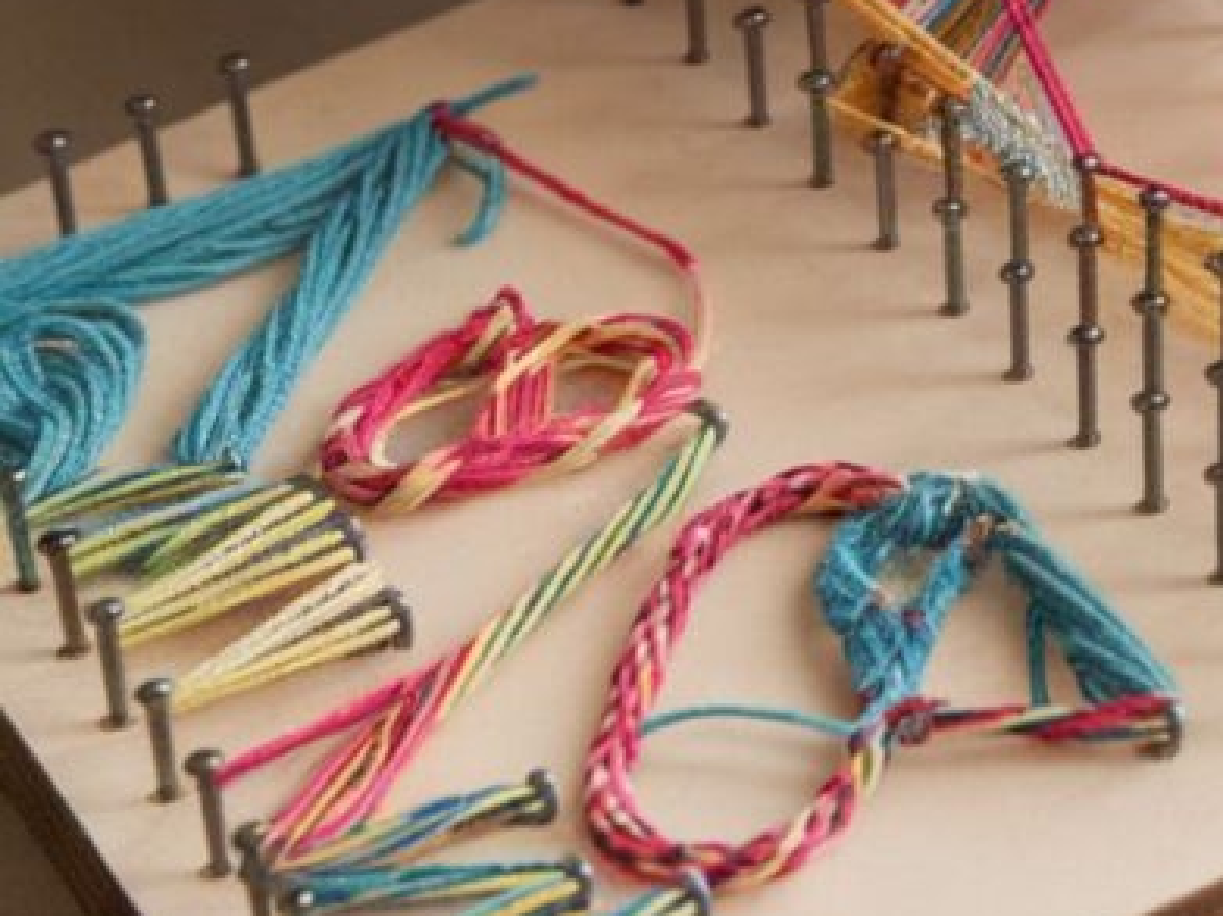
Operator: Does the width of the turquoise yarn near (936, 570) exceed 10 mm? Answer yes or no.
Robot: Yes
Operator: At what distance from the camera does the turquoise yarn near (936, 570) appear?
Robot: 783 mm
